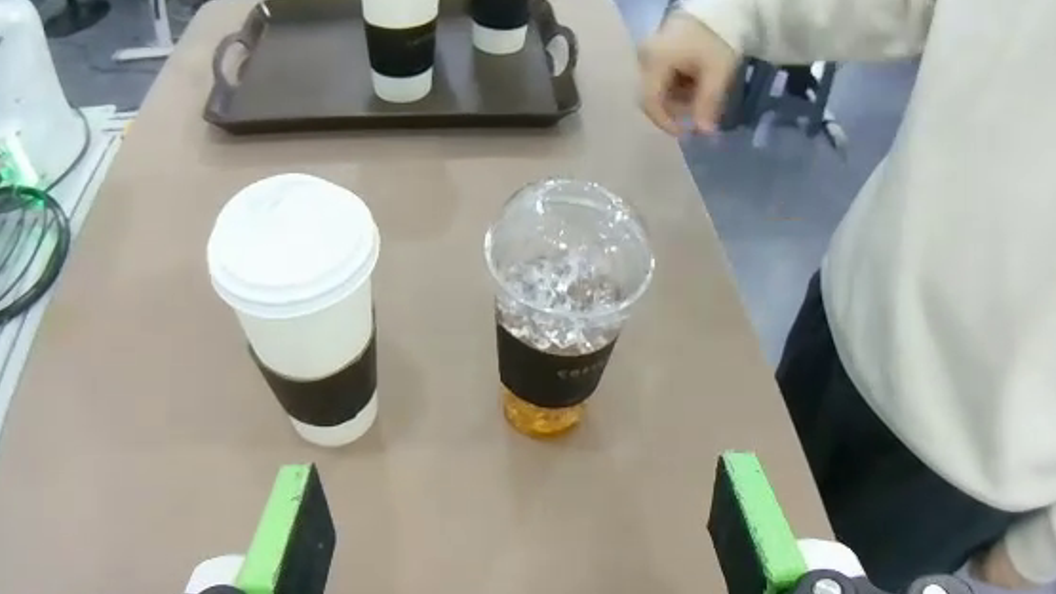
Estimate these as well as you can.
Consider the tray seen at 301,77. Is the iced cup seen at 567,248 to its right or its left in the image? right
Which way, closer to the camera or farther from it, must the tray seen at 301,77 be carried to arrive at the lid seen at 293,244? closer
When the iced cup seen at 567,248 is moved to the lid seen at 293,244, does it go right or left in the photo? left
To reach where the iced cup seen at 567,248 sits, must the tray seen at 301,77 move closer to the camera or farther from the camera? closer
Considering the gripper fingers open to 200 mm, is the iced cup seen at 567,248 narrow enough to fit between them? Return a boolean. true
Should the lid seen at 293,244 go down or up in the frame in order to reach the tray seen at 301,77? up
